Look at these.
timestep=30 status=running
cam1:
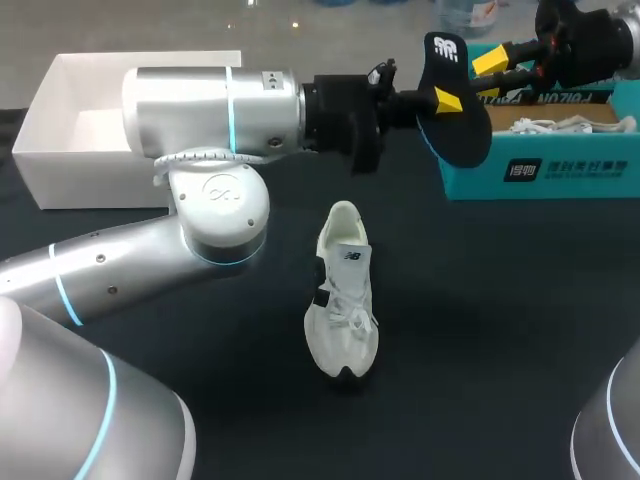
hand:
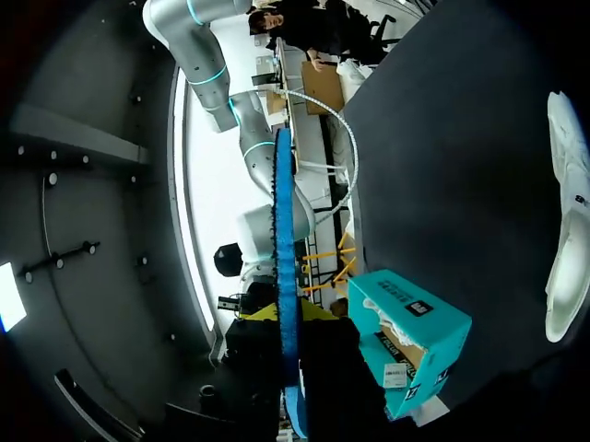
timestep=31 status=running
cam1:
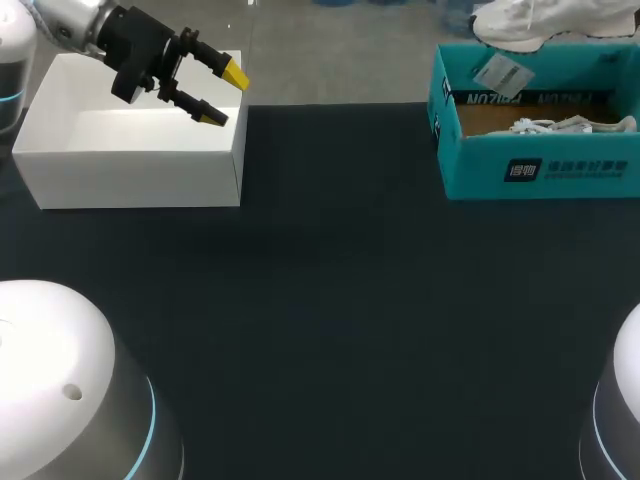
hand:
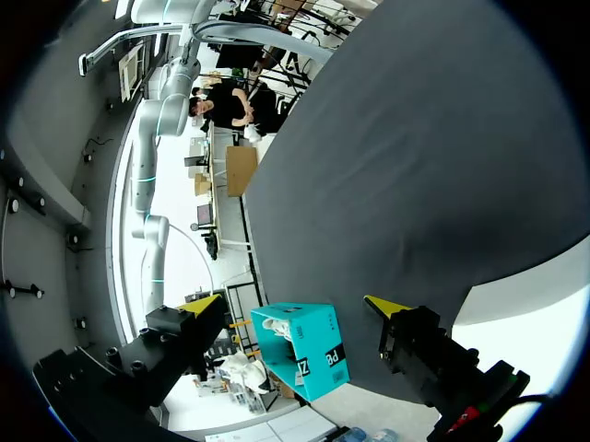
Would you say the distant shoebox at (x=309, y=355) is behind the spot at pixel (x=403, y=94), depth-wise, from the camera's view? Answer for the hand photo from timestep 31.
yes
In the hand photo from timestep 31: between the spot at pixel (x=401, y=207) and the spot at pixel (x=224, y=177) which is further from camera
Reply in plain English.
The more distant is the spot at pixel (x=224, y=177).
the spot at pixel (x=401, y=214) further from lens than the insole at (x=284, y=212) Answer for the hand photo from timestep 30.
yes
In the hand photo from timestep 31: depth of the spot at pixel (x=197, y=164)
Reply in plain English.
I'd estimate 10.4 feet.
